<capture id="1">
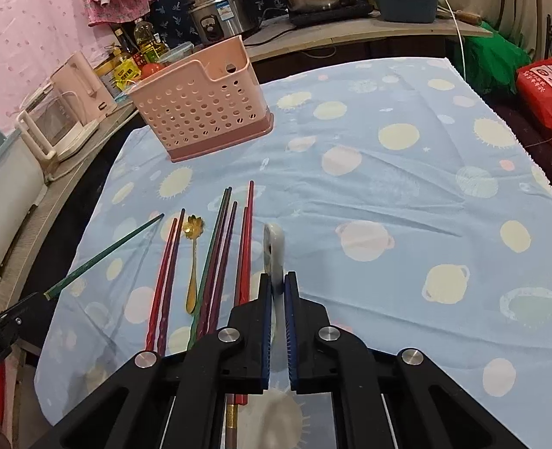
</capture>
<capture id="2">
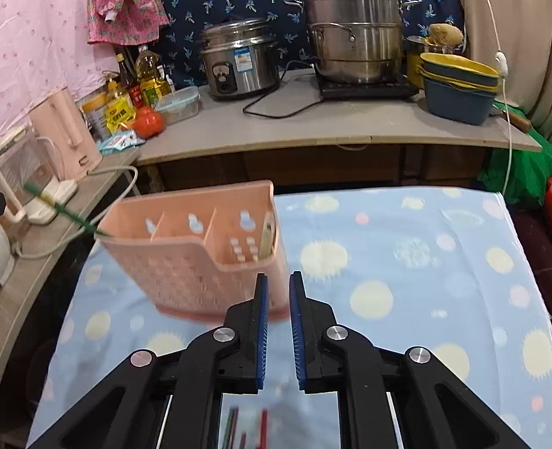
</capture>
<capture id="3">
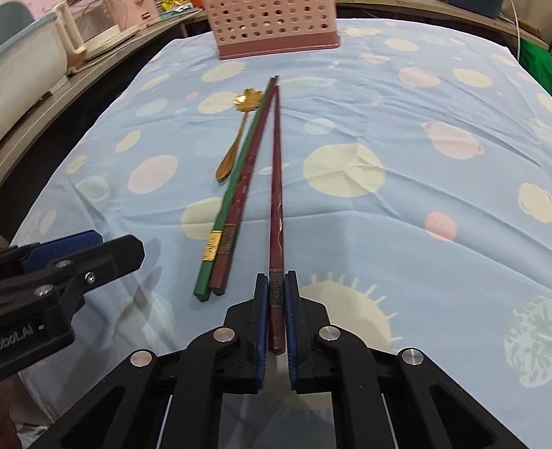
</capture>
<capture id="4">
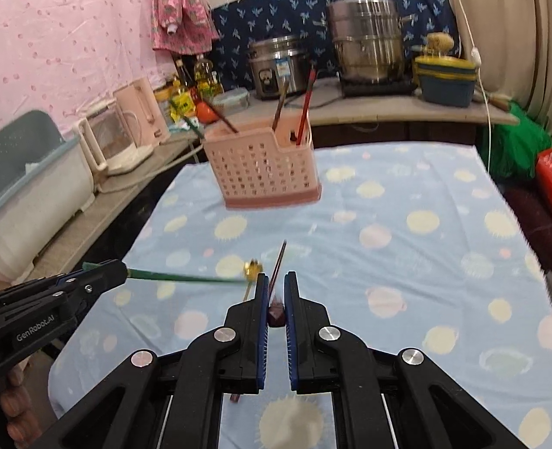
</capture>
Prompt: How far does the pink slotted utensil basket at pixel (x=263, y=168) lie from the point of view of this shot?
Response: ~17.4in

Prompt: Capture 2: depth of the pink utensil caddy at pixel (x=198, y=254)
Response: ~8.4in

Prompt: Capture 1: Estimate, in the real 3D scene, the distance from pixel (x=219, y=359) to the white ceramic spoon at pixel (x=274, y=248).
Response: ~2.0in

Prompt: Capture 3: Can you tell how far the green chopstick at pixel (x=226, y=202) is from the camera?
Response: ~6.5in

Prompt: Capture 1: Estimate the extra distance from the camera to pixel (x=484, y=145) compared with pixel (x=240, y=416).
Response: ~2.8in

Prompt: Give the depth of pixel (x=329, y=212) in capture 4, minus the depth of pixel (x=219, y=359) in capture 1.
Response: 14.4in

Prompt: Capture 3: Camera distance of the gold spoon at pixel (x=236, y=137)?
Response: ~8.2in

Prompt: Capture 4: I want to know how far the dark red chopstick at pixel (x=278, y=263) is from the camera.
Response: ~14.6in

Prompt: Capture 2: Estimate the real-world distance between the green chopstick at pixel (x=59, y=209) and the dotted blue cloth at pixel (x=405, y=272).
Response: ~15.0in

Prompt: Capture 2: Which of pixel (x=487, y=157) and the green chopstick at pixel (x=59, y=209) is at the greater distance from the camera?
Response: pixel (x=487, y=157)

